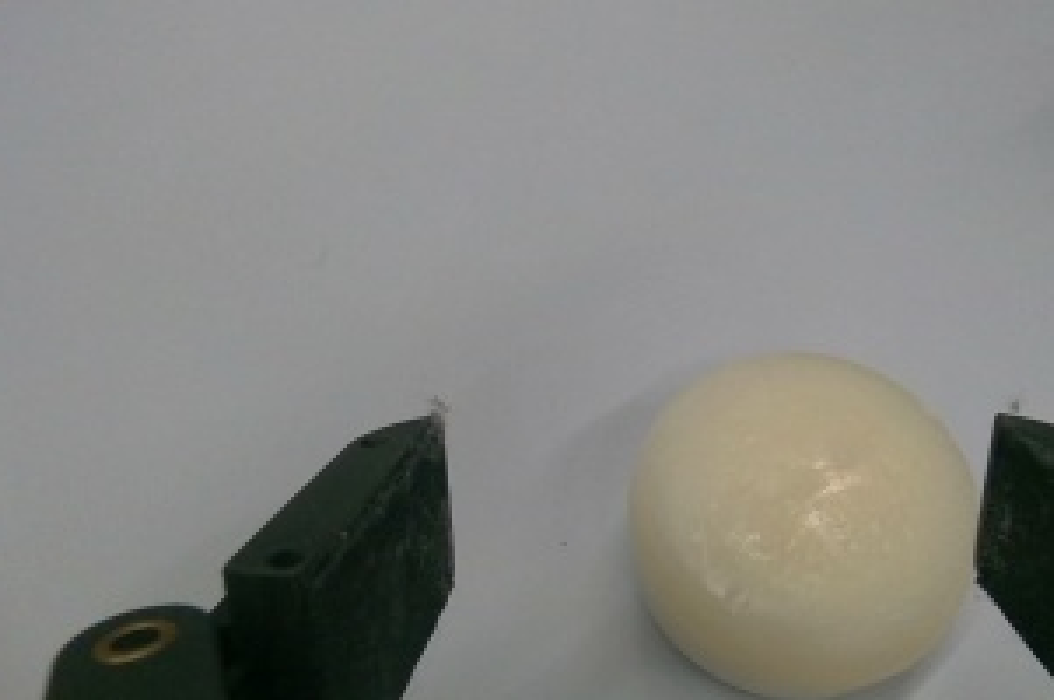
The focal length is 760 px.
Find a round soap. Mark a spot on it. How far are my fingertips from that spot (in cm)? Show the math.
Where the fingertips would meet: at (702, 470), depth: about 11.4 cm
Round soap: at (803, 491), depth: about 13.8 cm
Ahead = object depth - fingertip depth = 13.8 - 11.4 = 2.4 cm
Right of the fingertips: about 2.1 cm
Down from the fingertips: about 0.5 cm
Distance = sqrt(ahead^2 + right^2 + down^2) = sqrt(2.4^2 + 2.1^2 + 0.5^2) = 3.2 cm
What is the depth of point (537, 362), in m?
0.197
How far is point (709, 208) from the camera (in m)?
0.232
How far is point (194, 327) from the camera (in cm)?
19.9
